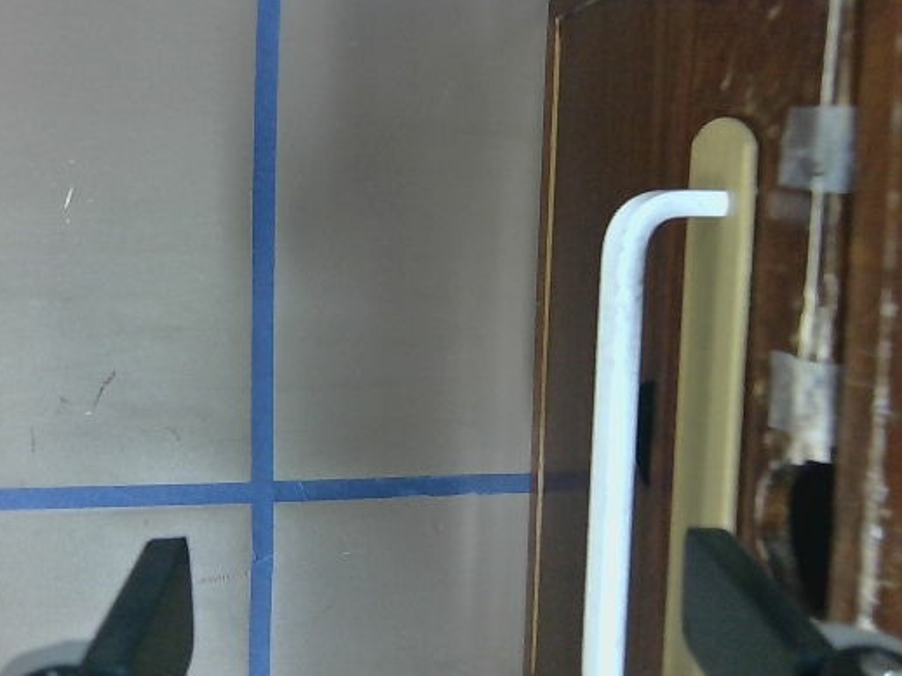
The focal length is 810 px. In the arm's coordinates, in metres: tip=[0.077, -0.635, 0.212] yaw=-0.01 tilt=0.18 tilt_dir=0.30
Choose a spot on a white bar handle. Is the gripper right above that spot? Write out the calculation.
White bar handle: pixel (639, 215)
Going straight down, the gripper lands at: (319, 360)
Error right in the image ≈ 0.075 m
Error up in the image ≈ 0.064 m
Image right, in the arm's axes = (cos(yaw), sin(yaw)) = (cos(-0.01), sin(-0.01)) = (1.000, -0.010)
Image up, in the arm's axes = (-sin(yaw), cos(yaw)) = (0.010, 1.000)
Move = error right · image right + error up · image up = 0.075 · (1.000, -0.010) + 0.064 · (0.010, 1.000) = (0.076, 0.063) m
Goal = tip + move = (0.077, -0.635) + (0.076, 0.063) = (0.153, -0.572) m
Length of the move = √(0.076² + 0.063²) = 0.099 m
Lined up (within 0.02 m)? 0.099 ≥ 0.02, so no
